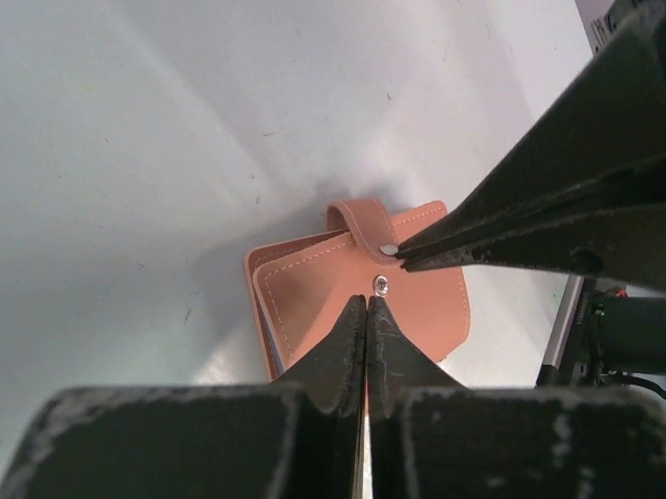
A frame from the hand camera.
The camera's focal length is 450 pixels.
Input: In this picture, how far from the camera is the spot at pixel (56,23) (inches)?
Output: 5.2 inches
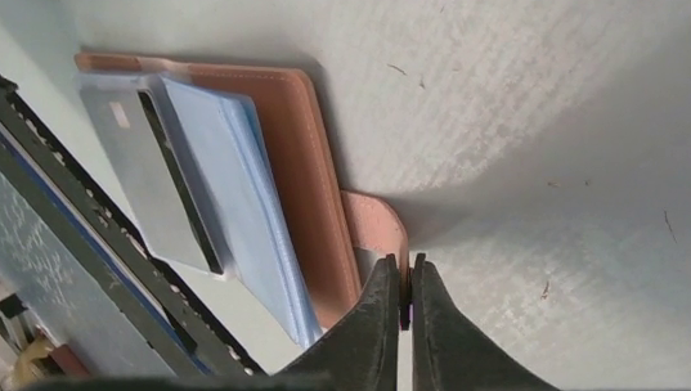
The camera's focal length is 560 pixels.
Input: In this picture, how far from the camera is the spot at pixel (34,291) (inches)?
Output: 26.6 inches
